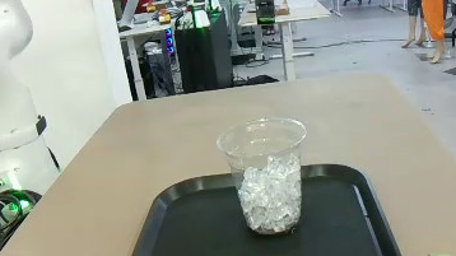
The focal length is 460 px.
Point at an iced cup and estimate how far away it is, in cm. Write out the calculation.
Pixel: (271, 181)
Endpoints: (262, 119), (262, 233)
Span in pixels = 233 - 119 = 114 px
True span: about 11.6 cm
Distance from the camera = focal length * true span / span in pixels = 460 * 11.6 / 114 = 46.8 cm
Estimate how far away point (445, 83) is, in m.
3.471
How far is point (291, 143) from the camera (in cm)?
45.9
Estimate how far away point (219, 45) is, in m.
3.089
